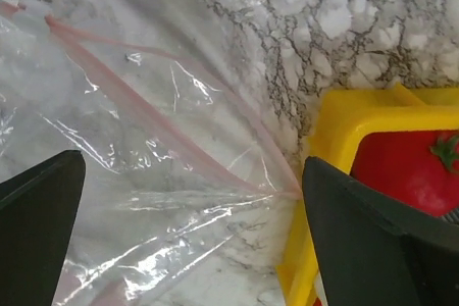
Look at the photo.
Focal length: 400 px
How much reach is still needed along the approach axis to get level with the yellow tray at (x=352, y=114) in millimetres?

The yellow tray is 74 mm ahead.

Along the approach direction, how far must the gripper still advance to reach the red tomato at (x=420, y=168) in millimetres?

54 mm or so.

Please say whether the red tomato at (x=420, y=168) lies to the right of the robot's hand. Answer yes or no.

yes

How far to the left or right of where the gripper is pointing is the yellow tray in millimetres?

That's 95 mm to the right.

